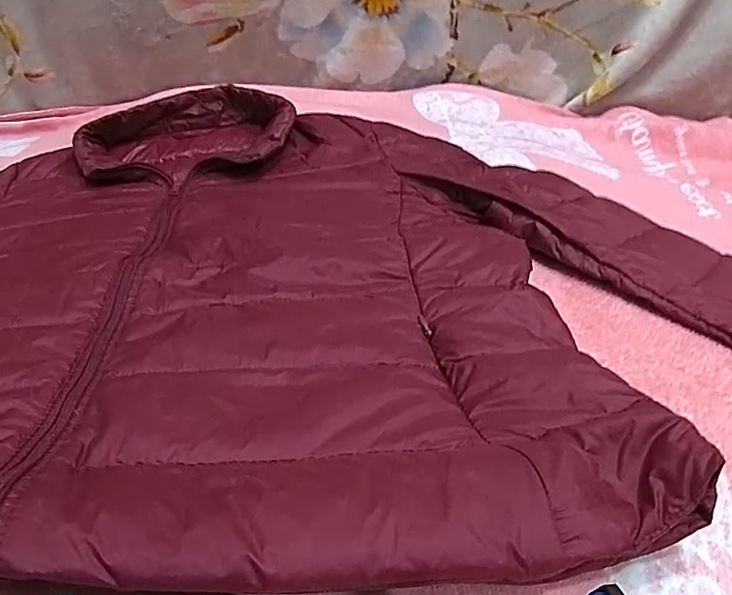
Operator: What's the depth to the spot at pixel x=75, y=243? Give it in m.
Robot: 0.412 m
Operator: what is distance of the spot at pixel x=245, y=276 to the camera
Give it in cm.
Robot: 35.4 cm
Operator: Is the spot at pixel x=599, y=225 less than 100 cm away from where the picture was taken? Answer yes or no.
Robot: yes
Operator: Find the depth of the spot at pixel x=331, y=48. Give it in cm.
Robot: 74.5 cm
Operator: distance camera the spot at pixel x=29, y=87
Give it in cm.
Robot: 70.3 cm
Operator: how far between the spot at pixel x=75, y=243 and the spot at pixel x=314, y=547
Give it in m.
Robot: 0.338 m
